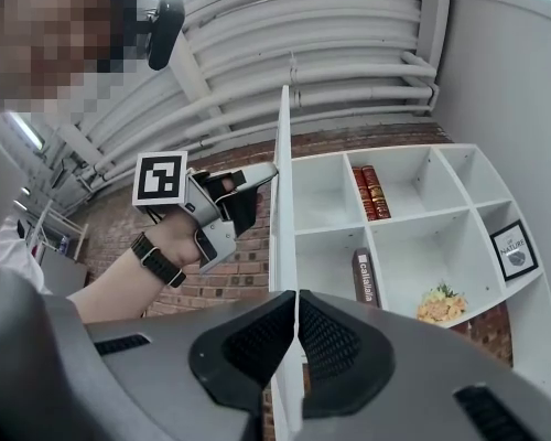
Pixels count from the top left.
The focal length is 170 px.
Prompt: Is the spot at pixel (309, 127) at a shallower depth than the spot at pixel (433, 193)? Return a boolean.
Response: False

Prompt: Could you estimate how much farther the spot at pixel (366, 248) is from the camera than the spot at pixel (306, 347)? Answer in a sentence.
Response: The spot at pixel (366, 248) is farther by 309 millimeters.

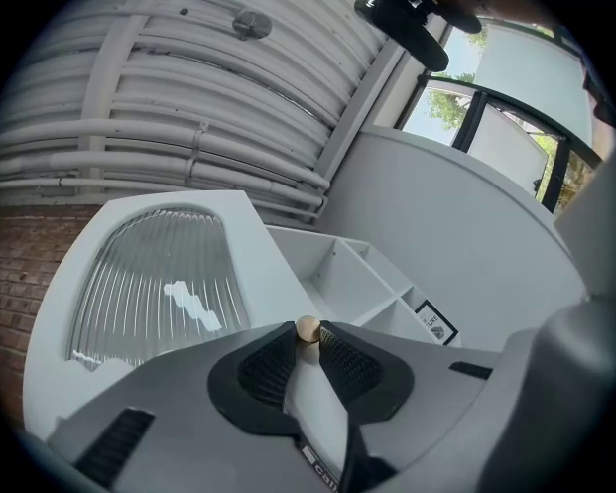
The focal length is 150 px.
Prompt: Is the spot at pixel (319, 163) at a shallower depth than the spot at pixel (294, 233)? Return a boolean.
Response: False

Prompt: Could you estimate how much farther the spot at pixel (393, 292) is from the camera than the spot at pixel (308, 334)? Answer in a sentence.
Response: The spot at pixel (393, 292) is farther by 327 millimeters.

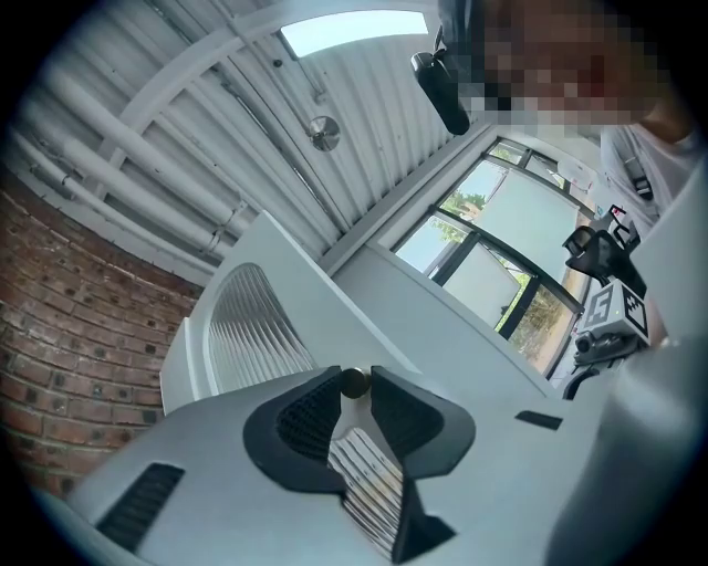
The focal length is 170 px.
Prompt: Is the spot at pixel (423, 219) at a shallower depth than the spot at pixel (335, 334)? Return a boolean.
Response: False

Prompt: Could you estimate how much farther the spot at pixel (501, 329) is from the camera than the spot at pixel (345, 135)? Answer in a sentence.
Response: The spot at pixel (501, 329) is farther by 181 millimeters.

